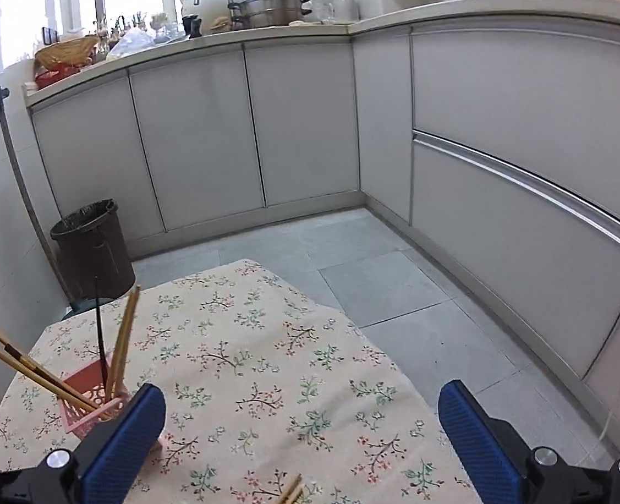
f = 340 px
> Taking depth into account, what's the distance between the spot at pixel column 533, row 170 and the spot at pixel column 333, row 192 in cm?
Roughly 91.1 centimetres.
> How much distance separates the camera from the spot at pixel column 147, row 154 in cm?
Roughly 107.9 centimetres.
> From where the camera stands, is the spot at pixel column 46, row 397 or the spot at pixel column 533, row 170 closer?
The spot at pixel column 46, row 397.
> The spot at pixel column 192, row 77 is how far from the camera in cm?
Roughly 100.9 centimetres.
